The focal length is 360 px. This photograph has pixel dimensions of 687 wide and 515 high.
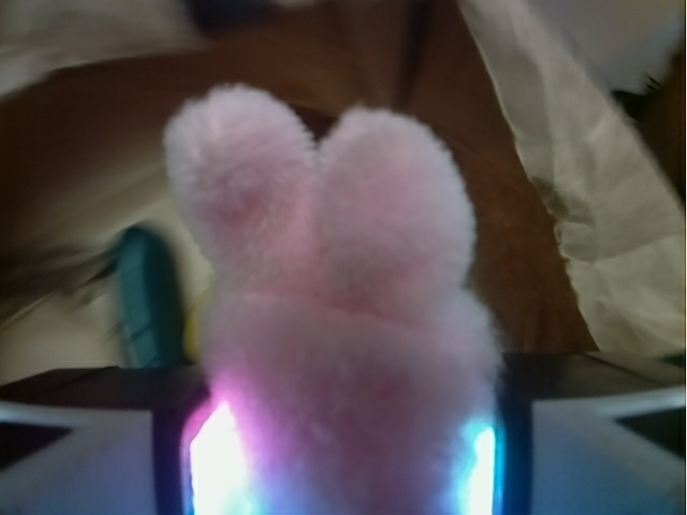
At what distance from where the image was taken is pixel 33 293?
0.136m

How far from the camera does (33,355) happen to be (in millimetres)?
136

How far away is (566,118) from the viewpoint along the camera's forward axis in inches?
2.51

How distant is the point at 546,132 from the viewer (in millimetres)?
65

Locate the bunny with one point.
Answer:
[344,354]

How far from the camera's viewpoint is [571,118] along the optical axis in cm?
6.4

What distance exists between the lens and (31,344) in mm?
136
